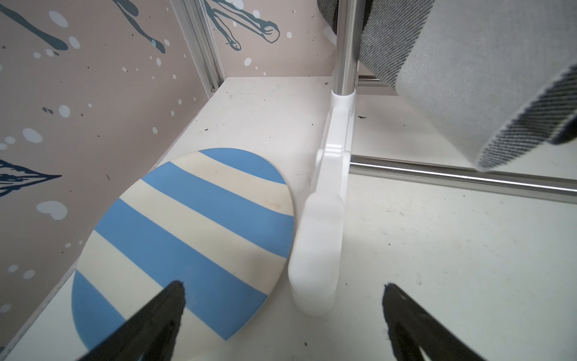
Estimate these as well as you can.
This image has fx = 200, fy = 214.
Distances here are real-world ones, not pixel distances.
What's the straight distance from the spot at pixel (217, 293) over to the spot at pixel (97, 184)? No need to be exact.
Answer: 9in
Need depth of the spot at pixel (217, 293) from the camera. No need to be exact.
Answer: 6in
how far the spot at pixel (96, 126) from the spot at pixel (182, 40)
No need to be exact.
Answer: 9in
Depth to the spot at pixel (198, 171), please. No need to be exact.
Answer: 10in
